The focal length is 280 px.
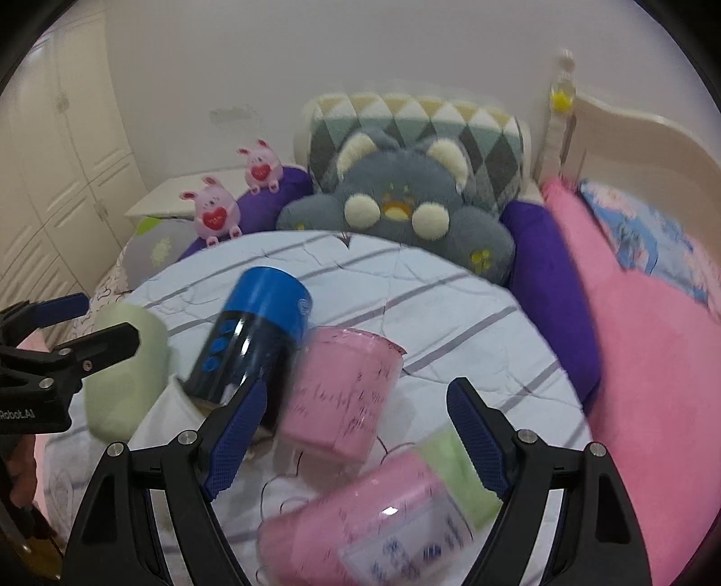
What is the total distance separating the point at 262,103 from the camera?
865mm

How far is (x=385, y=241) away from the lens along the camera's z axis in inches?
12.14

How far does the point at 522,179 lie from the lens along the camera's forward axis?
2.116 ft

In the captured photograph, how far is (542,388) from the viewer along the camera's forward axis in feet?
0.586

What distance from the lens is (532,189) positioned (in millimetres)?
701

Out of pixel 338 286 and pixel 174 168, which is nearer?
pixel 338 286

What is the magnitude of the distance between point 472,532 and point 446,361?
13.0cm

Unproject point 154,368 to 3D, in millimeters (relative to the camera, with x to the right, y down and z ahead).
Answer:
(-156, 46, 173)

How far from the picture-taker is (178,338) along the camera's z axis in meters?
0.228

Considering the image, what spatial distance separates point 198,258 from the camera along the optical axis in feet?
1.000

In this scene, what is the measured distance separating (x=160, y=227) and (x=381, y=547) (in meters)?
1.223

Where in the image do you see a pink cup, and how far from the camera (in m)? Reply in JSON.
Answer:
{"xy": [343, 388], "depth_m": 0.139}

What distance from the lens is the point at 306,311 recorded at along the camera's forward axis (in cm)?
20.3

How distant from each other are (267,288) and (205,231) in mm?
480

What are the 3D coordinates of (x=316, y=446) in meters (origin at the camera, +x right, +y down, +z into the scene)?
(-0.020, 0.071, 0.130)

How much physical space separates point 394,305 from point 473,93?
88.0 centimetres

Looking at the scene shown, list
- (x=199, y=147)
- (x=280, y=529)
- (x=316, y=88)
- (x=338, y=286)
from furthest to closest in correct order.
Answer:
(x=199, y=147) > (x=316, y=88) > (x=338, y=286) > (x=280, y=529)

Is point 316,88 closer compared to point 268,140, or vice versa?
point 316,88
